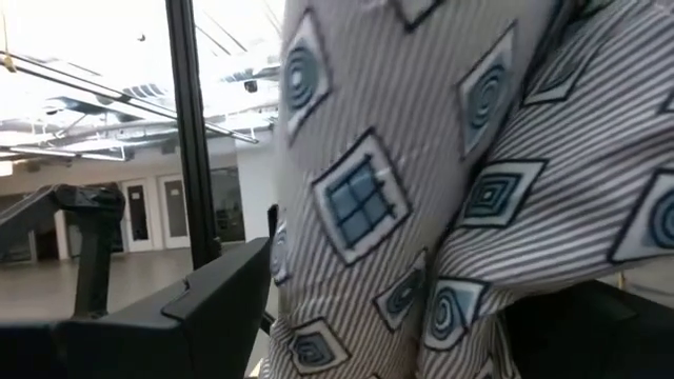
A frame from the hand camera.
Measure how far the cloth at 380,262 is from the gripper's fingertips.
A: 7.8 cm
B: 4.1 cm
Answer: B
